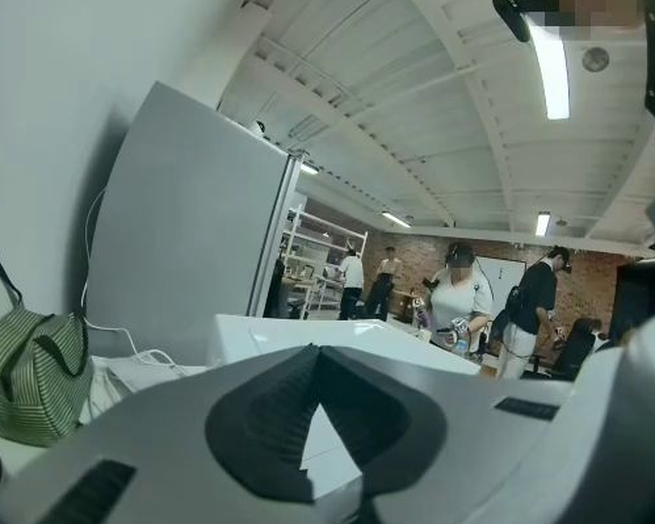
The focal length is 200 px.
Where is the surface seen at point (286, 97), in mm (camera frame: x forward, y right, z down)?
(1974, -498, -2050)

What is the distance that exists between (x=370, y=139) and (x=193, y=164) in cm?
294.4

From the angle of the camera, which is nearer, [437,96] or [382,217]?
[437,96]

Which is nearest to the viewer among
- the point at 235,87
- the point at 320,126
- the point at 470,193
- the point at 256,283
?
the point at 256,283

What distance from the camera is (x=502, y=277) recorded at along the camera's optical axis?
8.193 ft

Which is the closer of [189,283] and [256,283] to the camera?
[189,283]

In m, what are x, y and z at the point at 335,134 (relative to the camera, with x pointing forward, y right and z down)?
(2.814, 0.140, -2.049)

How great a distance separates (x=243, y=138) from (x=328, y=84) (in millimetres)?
2120

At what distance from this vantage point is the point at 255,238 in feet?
2.315

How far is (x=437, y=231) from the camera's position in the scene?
5105mm

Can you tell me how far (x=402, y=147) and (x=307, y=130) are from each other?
1.594 m

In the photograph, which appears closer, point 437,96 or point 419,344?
point 419,344

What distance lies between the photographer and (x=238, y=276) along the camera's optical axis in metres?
0.688

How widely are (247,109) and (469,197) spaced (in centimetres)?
463.4

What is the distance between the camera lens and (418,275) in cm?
524.8

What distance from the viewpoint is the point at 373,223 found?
564.2 centimetres

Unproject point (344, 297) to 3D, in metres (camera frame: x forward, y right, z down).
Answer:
(3.874, 0.337, 0.703)

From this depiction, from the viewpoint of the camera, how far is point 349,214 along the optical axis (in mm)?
5184

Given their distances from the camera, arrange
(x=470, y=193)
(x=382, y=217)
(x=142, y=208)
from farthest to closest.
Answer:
1. (x=382, y=217)
2. (x=470, y=193)
3. (x=142, y=208)

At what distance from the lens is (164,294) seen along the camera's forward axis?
1.689ft

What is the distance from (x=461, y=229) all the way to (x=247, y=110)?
5.667 m

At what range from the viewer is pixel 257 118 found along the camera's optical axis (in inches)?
108.08

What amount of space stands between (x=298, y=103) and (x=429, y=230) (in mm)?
4676
